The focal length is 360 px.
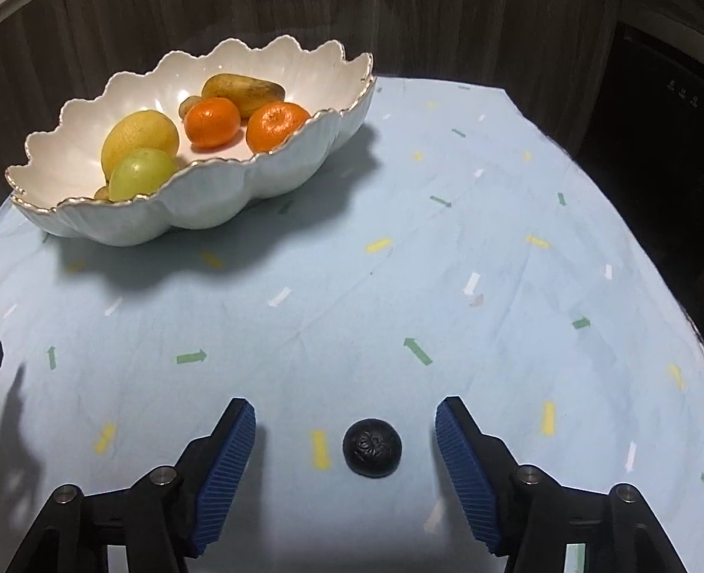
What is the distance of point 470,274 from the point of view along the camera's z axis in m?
0.18

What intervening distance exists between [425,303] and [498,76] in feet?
1.99

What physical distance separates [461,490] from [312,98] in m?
0.30

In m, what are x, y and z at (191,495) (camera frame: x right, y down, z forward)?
(-0.036, 0.046, 0.065)

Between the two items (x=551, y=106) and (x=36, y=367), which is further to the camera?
(x=551, y=106)

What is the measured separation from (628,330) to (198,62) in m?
0.43

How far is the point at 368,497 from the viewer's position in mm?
113

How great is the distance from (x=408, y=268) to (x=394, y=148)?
0.427 feet

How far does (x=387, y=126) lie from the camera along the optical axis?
296 mm

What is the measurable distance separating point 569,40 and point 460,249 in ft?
2.09

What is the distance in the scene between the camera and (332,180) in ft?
0.78

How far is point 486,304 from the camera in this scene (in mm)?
169

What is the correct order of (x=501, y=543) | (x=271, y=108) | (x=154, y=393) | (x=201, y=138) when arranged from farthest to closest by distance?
(x=201, y=138)
(x=271, y=108)
(x=154, y=393)
(x=501, y=543)

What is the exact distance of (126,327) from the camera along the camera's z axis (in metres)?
0.16

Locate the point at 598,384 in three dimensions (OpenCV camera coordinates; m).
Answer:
(0.118, 0.044, 0.138)

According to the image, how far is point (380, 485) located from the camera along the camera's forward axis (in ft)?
0.38

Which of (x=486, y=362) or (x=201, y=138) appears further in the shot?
(x=201, y=138)

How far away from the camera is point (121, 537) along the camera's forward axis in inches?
2.11

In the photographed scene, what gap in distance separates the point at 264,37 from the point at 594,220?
556mm

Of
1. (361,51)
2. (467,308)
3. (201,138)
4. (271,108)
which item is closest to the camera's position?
(467,308)

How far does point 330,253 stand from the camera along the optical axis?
0.19m

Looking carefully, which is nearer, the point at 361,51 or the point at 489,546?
the point at 489,546

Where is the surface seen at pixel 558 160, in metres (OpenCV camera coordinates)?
(0.175, -0.109, 0.259)
